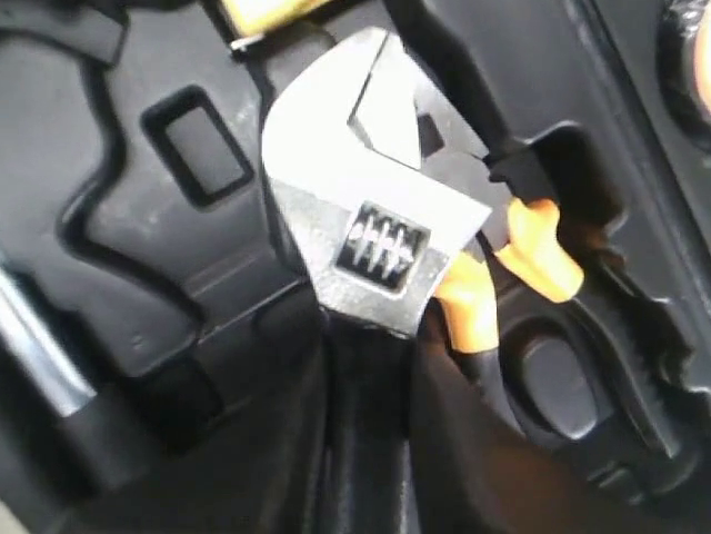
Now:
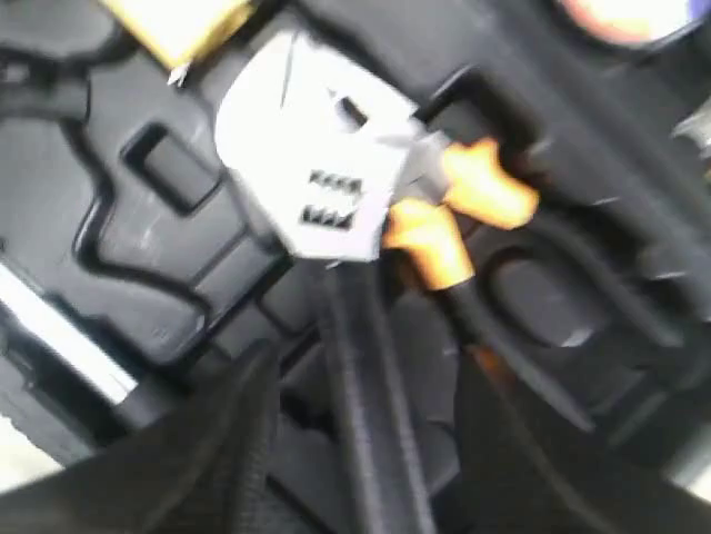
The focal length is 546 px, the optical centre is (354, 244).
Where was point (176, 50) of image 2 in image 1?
[251, 13]
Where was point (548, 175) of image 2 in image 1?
[610, 259]
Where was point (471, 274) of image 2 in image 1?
[498, 342]
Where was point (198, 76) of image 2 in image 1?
[265, 48]
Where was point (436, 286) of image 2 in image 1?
[462, 347]
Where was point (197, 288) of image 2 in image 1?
[194, 295]
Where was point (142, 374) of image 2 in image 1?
[102, 384]
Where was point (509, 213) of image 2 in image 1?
[557, 287]
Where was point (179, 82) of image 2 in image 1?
[241, 50]
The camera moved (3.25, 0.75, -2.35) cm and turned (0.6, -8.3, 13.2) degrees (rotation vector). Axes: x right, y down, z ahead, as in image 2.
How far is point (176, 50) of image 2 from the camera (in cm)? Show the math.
In image 1: (251, 13)
Lens distortion: small
Without the rotation = (251, 13) rotated by (-0.6, 8.3, -13.2) degrees = (283, 45)
Shift in x = 283 − 176 = 107 px
Pixels from centre = 283 − 354 = -71 px
Depth = (focal length × move right − pixels from centre × move ahead) ÷ shift = (546 × 3.25 − (-71) × (-2.35)) ÷ 107 = (1774.5 − 166.85) ÷ 107 = 1607.65 ÷ 107 = 15.0 cm
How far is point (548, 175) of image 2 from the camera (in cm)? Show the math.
In image 1: (610, 259)
Lens distortion: small
Without the rotation = (610, 259) rotated by (-0.6, 8.3, -13.2) degrees = (710, 193)
Shift in x = 710 − 548 = 162 px
Pixels from centre = 710 − 354 = 356 px
Depth = (focal length × move right − pixels from centre × move ahead) ÷ shift = (546 × 3.25 − 356 × (-2.35)) ÷ 162 = (1774.5 − (-836.6)) ÷ 162 = 2611.1 ÷ 162 = 16.1 cm
